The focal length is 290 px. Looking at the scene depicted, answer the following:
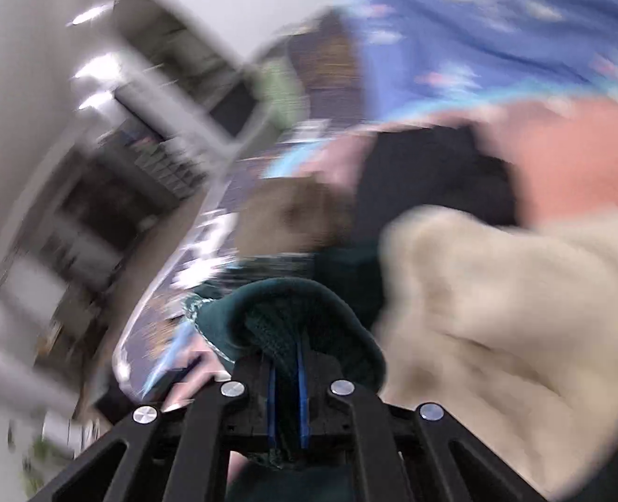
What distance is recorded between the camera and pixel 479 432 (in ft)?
0.528

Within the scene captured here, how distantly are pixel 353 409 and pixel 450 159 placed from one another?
349mm

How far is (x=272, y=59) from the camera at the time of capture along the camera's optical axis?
1162 mm

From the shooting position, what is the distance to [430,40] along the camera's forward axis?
66.6cm

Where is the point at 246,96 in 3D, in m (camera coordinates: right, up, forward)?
(-0.648, 1.692, 2.731)

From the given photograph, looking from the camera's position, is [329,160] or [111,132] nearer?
[329,160]

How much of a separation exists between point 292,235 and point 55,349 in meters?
3.983

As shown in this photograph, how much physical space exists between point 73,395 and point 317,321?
4.081 m

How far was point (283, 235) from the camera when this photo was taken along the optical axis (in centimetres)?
41.7

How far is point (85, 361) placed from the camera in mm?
2699

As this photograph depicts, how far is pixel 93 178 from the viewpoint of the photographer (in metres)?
3.085

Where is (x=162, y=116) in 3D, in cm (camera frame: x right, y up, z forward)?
(-151.3, 144.4, 248.4)

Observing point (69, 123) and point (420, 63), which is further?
point (69, 123)

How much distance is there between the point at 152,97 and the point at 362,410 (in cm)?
317.6

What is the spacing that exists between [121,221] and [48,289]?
1.560m

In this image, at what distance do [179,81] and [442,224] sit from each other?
354.0 centimetres

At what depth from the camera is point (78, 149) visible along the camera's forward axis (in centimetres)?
277.4

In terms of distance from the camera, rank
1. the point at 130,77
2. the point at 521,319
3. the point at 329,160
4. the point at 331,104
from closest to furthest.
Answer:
the point at 521,319 → the point at 329,160 → the point at 331,104 → the point at 130,77

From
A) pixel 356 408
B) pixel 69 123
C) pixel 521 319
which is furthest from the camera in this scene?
pixel 69 123

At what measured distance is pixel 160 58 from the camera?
8.039 ft

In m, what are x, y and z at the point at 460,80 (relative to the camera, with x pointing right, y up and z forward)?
(0.467, 0.514, 0.661)

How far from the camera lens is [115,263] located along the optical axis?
3520 mm

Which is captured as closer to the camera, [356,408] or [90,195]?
[356,408]
